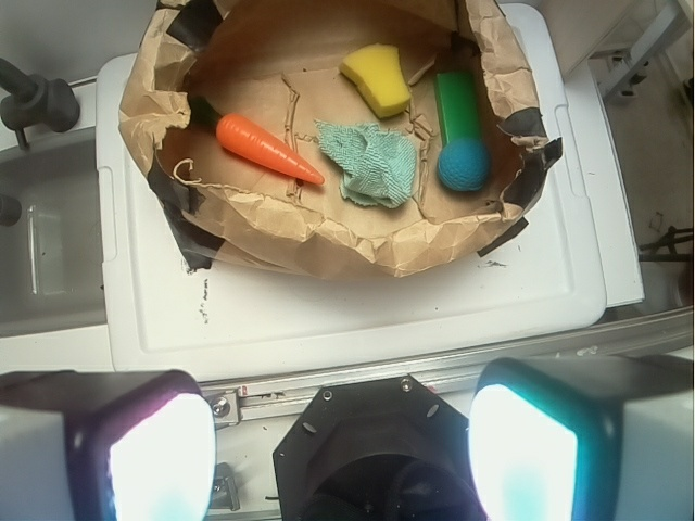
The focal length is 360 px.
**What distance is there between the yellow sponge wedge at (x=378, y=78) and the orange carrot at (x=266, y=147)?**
10.3 cm

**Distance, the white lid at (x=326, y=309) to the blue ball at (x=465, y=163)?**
15.5 cm

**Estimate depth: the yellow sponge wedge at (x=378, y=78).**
27.6 cm

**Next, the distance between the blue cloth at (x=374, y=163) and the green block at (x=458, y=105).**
9.3 cm

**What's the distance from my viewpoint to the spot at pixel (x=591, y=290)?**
28.9 cm

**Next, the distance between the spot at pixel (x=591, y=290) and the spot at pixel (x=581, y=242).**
4.1 cm

